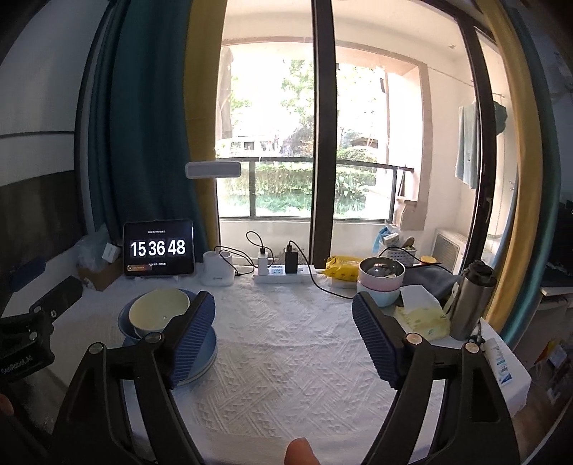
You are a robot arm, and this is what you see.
Q1. Find the difference in distance from the camera, pixel <297, 108> versus pixel <177, 280>.
A1. 104.5 centimeters.

Q2. what depth is pixel <324, 415> at
A2. 24.5 centimeters.

Q3. Distance from camera: which is greater, pixel <363, 278> or pixel <202, 415>?
A3. Pixel <363, 278>.

Q4. Range to pixel <283, 323>?
A4. 47.0 centimeters.

